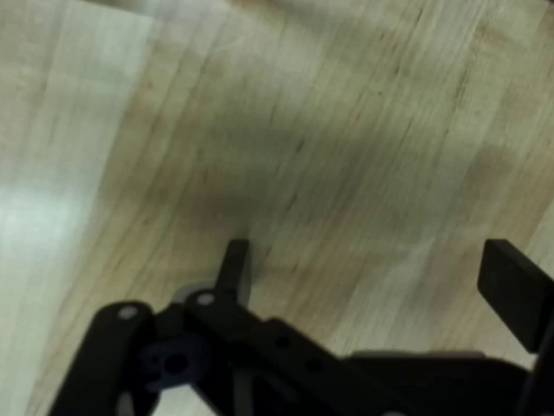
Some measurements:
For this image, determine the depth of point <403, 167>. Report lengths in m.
Close to 0.169 m.
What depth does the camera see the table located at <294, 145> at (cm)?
Close to 15.4 cm.
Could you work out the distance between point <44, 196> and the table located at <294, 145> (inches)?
About 3.3 in.
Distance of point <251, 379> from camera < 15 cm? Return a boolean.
true
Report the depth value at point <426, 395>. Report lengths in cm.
It's about 8.2 cm away.
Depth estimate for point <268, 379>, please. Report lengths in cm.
8.6 cm from the camera.
